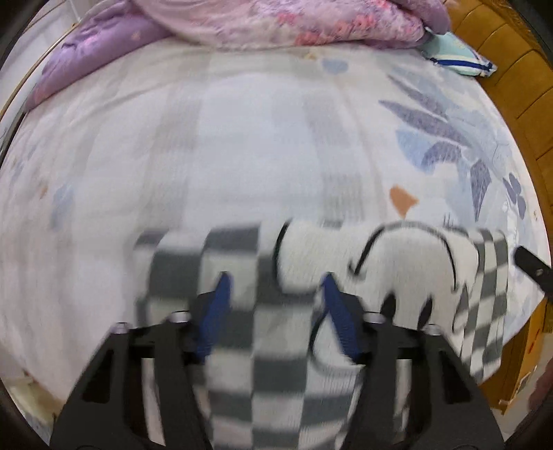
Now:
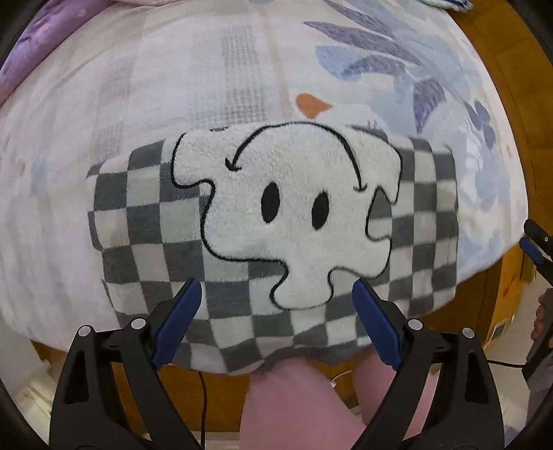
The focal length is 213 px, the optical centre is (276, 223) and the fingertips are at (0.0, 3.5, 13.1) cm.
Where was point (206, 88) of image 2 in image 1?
[296, 166]
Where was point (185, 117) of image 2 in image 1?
[274, 197]
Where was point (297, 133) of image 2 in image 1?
[412, 239]
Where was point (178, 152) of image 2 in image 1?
[282, 247]
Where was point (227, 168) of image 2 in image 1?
[346, 275]
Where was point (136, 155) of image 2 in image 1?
[217, 235]
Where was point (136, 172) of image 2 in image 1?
[218, 259]
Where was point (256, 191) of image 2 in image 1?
[377, 300]
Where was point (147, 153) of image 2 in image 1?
[235, 236]
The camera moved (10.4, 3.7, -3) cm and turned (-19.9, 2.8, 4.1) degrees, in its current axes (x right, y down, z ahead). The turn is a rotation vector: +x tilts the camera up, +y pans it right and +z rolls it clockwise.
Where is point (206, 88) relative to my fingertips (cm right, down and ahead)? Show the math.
In image 1: (296, 166)
Lens distortion: too large to triangulate
Depth by eye ~ 23.3 cm
Right of the camera ~ -9.5 cm
Down from the camera ~ -18.1 cm
Offset = (right, down, depth) - fingertips = (-9.5, -18.1, 23.3) - (0.0, 3.5, 13.1) = (-9.5, -21.6, 10.2) cm
Between the fingers? no
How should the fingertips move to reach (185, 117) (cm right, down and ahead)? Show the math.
In image 1: (274, 197)
Lens distortion: too large to triangulate
Depth by eye ~ 23.4 cm
Right of the camera ~ -11.9 cm
Down from the camera ~ -13.8 cm
Offset = (right, down, depth) - fingertips = (-11.9, -13.8, 23.4) - (0.0, 3.5, 13.1) = (-11.9, -17.3, 10.3) cm
Between the fingers? no
